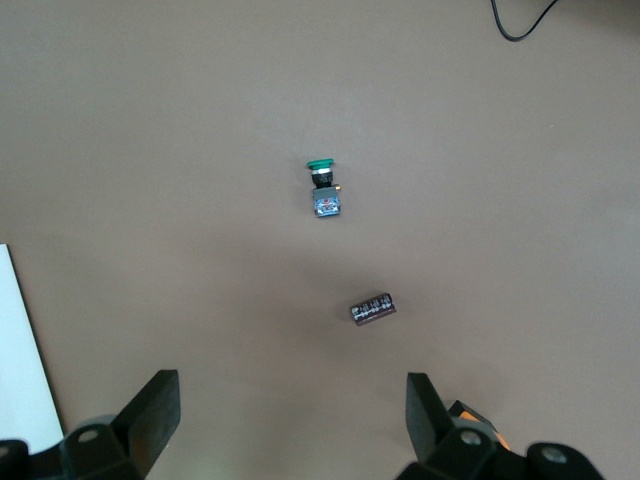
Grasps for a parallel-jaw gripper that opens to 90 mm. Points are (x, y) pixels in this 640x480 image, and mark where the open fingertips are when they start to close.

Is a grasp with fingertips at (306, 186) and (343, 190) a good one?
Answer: Yes

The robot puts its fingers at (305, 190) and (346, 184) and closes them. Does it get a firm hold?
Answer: Yes

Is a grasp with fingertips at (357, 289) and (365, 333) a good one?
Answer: Yes

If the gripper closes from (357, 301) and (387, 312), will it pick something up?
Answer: No

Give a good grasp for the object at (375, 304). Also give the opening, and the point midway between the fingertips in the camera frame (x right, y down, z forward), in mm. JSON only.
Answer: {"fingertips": [[366, 292], [378, 321]], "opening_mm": 48, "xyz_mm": [74, 97, 578]}

